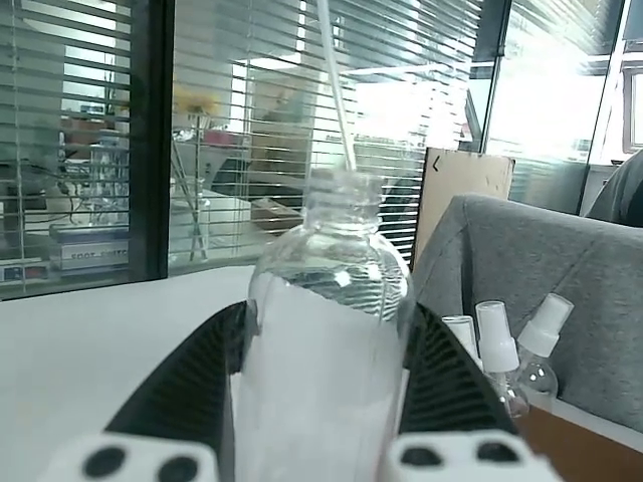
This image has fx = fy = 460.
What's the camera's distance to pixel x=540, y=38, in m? 2.226
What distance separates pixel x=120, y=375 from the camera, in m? 0.445
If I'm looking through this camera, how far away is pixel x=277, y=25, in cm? 102.8
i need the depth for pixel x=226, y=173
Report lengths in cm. 100.1
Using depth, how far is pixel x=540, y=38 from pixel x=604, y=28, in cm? 76.5
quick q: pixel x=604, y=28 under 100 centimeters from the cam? no
